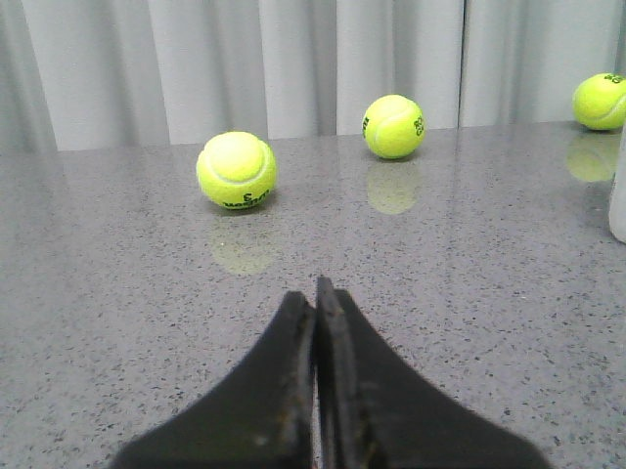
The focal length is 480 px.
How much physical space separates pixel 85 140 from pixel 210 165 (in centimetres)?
35.9

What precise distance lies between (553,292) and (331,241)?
151mm

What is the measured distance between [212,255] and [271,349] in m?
0.27

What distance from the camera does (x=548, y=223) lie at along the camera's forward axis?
0.36 meters

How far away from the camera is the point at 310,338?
102mm

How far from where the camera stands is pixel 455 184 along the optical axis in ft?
1.47

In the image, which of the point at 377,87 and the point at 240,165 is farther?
the point at 377,87

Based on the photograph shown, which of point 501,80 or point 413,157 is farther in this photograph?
point 501,80

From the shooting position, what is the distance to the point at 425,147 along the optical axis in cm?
57.6

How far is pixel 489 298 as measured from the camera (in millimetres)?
274

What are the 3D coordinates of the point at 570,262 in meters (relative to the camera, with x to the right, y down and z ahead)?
(0.161, 0.031, 0.302)

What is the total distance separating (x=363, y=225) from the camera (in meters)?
0.38

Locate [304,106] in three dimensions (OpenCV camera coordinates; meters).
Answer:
(-0.012, -0.145, 0.650)

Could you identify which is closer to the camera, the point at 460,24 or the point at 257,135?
the point at 460,24

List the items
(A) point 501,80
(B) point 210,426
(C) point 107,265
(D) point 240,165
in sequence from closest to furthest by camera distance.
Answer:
(B) point 210,426, (C) point 107,265, (D) point 240,165, (A) point 501,80

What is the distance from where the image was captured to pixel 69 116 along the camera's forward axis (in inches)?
25.79

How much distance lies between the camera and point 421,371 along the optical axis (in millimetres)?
226

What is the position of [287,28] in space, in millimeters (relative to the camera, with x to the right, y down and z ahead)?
(-34, -232, 608)

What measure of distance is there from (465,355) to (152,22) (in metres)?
0.56

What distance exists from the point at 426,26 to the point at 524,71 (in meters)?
0.15

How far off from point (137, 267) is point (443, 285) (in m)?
0.21

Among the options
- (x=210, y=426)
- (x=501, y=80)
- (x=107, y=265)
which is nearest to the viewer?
(x=210, y=426)

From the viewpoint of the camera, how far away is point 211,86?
2.108ft
